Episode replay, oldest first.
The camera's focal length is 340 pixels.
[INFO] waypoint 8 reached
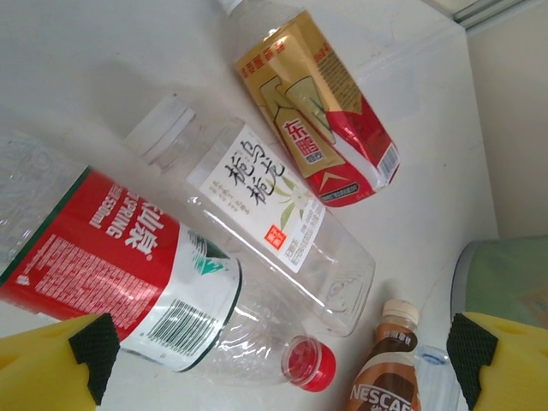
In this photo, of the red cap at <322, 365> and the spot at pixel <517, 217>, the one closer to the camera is the red cap at <322, 365>.
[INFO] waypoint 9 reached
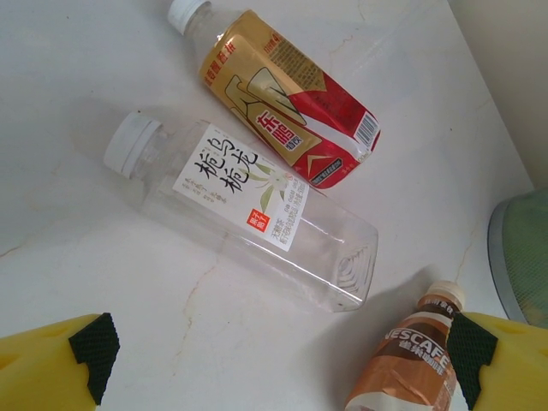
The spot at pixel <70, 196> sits 0.206 m from the camera.
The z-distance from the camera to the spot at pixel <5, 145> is 0.198 m.
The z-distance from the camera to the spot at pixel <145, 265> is 0.215 m.
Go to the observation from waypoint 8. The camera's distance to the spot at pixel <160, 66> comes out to 0.222 m.
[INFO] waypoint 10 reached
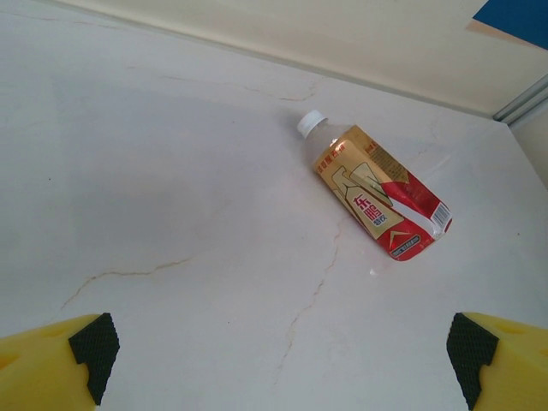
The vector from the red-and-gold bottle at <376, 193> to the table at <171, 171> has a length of 0.195 m.
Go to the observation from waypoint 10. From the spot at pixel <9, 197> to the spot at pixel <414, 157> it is 0.457 m.
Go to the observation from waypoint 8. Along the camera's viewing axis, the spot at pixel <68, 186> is 0.133 m out.
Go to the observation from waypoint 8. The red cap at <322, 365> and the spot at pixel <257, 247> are 0.090 m apart.
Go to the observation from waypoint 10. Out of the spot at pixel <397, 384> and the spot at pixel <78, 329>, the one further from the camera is the spot at pixel <397, 384>.
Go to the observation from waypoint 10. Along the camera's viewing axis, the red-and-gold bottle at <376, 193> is 0.325 m out.
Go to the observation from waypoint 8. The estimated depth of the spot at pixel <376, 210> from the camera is 0.348 m.
